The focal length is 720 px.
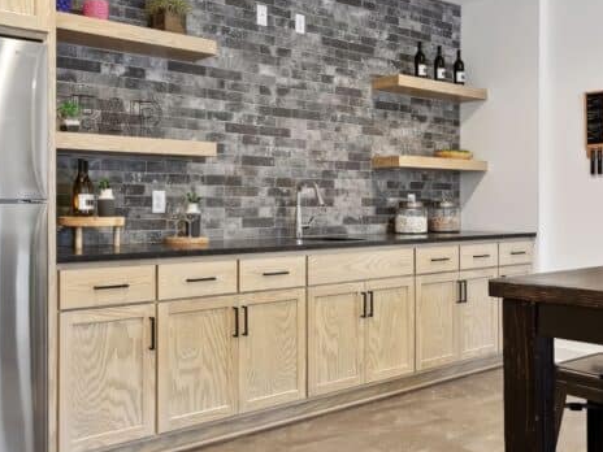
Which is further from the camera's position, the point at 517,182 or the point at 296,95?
the point at 517,182

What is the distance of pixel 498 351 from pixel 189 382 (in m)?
2.46

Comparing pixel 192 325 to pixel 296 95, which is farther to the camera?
pixel 296 95

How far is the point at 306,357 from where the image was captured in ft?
12.0

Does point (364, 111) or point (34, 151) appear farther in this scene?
point (364, 111)

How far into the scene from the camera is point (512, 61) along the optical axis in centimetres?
533

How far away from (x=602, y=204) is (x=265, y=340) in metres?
2.75

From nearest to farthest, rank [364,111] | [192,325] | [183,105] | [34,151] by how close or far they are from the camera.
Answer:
[34,151]
[192,325]
[183,105]
[364,111]

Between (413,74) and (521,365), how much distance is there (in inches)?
149

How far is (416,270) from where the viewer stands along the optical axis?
168 inches

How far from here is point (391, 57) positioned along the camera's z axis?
201 inches

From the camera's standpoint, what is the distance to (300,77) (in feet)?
14.8

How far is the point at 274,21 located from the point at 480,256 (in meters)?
1.98

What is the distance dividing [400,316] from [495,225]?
163cm

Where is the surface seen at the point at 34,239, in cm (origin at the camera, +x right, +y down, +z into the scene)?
(-99, 5, 262)

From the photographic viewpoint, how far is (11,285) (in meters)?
2.57

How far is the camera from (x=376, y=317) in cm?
403

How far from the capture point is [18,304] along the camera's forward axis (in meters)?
2.59

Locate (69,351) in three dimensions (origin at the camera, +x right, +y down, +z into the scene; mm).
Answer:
(-909, 491, 2798)

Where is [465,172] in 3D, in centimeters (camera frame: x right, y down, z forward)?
(128, -42, 565)

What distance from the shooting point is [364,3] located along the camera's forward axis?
4.91 meters

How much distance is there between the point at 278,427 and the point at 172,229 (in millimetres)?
1174

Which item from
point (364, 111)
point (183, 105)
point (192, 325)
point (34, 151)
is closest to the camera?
point (34, 151)
